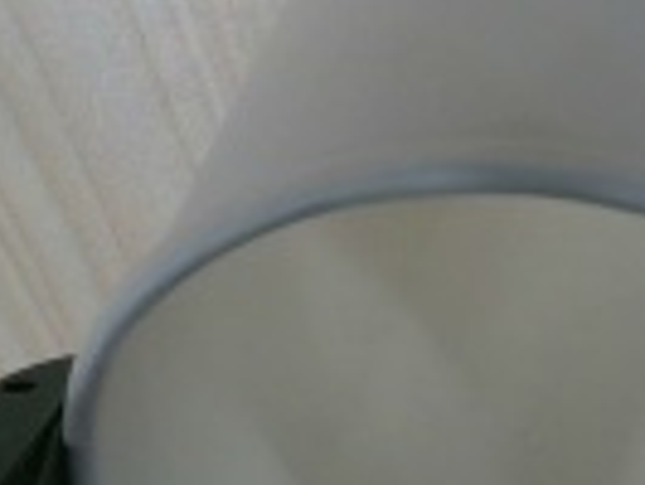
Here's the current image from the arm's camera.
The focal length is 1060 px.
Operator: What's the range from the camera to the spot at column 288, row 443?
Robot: 4.3 in
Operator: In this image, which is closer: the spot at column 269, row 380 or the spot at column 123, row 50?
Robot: The spot at column 269, row 380
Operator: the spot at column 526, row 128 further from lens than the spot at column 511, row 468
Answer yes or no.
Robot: No
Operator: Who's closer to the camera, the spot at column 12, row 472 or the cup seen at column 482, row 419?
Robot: The spot at column 12, row 472
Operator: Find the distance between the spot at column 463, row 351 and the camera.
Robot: 5.4 in
